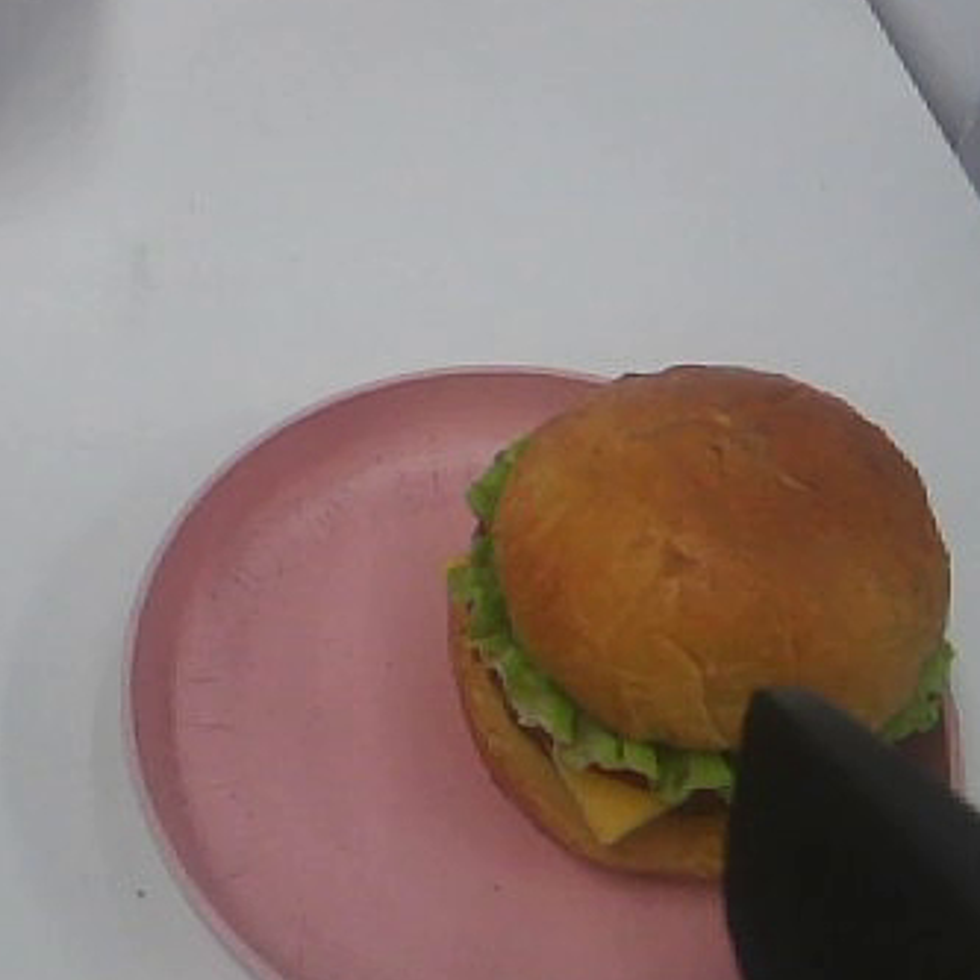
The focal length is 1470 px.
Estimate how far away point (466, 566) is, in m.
0.370
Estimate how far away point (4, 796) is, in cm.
38.8
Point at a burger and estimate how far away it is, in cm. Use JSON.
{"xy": [707, 537], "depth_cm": 31.2}
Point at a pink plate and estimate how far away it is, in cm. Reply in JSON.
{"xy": [328, 816], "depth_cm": 37.4}
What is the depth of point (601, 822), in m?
0.335
